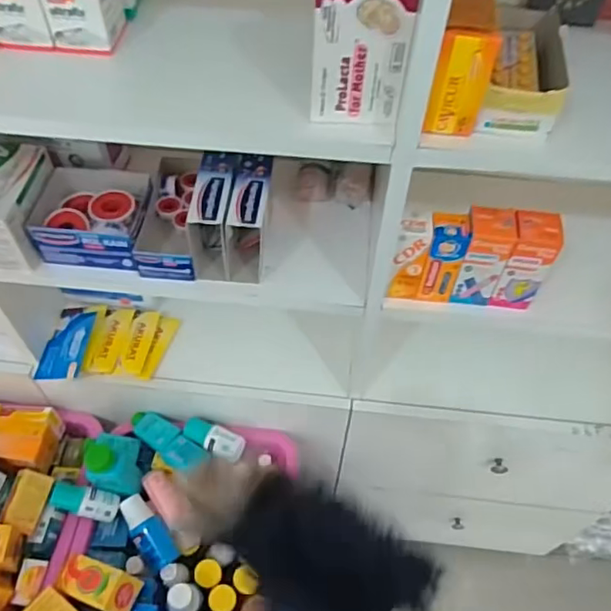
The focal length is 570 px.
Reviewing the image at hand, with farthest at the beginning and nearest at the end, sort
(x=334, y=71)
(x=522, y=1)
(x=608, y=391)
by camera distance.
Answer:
1. (x=608, y=391)
2. (x=522, y=1)
3. (x=334, y=71)

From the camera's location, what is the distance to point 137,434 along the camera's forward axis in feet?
2.85

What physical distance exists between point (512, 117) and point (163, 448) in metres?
0.64

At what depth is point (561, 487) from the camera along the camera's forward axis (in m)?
0.95

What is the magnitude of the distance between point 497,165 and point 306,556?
374 mm

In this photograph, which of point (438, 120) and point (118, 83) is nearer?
point (438, 120)

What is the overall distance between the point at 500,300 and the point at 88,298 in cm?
61.9

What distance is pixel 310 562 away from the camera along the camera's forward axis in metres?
0.34

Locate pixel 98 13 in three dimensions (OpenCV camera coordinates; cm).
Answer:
(-19.0, -26.3, 54.6)

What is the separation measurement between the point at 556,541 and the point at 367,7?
1.18 metres

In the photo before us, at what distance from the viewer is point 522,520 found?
118.6cm

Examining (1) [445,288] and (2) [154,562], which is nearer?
(1) [445,288]

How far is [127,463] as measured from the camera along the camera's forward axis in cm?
83.2

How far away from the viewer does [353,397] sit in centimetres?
83.7

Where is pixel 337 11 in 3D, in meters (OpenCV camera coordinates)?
(0.023, -0.214, 0.444)

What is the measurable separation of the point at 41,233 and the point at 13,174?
0.245 ft

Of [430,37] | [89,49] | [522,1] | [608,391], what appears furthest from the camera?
[608,391]

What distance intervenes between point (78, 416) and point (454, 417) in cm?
60.6

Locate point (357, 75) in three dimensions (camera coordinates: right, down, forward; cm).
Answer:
(4.2, -18.3, 48.2)

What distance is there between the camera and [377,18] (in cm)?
44.7

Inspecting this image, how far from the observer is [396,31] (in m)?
0.45

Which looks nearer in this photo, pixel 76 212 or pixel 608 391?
pixel 76 212

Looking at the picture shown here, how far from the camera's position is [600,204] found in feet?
2.71
